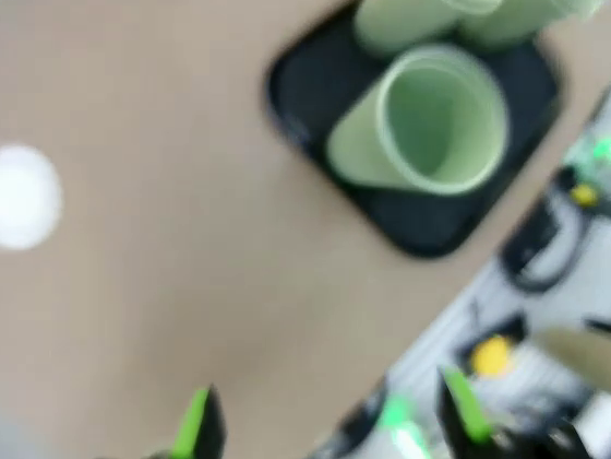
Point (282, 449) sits 39.2cm from the camera.
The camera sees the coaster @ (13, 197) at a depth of 31.1cm.
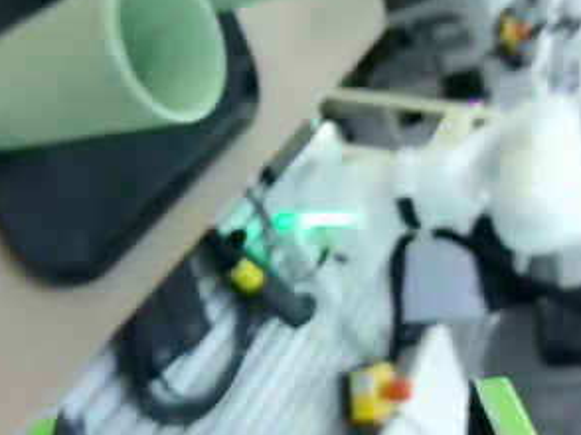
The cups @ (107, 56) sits 32.1cm from the camera.
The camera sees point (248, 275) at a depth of 85.3cm.
